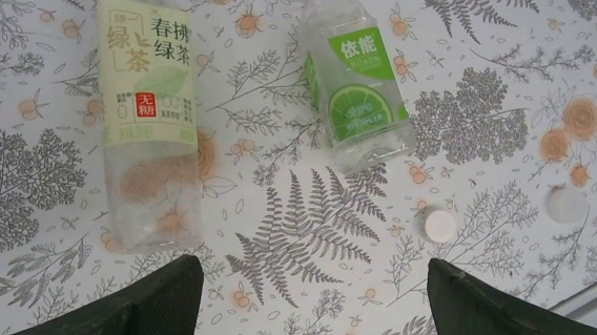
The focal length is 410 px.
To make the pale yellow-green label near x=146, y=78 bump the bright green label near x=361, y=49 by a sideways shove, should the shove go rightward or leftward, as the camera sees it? rightward
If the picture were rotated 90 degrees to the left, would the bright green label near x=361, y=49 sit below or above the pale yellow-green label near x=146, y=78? above
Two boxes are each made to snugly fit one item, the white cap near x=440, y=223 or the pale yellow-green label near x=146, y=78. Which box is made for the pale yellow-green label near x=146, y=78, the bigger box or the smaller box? the bigger box
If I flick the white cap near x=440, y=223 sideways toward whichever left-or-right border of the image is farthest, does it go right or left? left
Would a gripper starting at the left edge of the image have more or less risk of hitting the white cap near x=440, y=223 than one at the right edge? less
